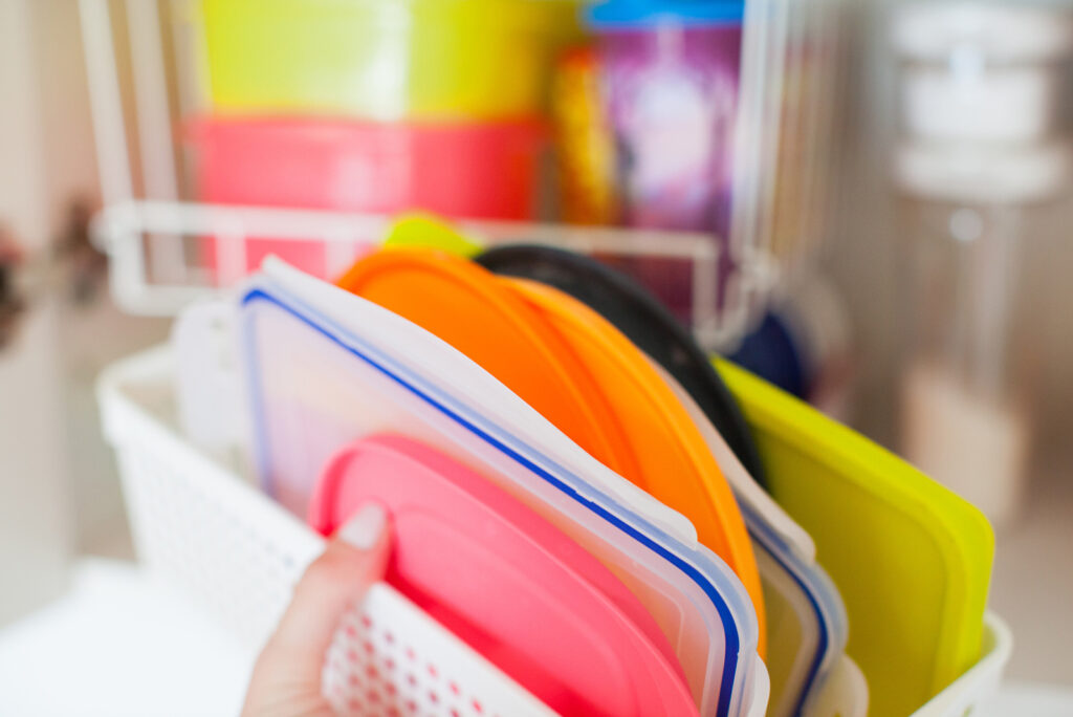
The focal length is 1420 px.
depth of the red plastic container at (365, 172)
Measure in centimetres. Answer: 62.6 centimetres.
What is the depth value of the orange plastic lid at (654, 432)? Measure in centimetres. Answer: 43.7 centimetres.
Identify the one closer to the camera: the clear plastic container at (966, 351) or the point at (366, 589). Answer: The point at (366, 589).
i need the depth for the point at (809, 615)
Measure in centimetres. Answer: 45.0 centimetres.
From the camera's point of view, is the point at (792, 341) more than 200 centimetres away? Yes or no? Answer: No.
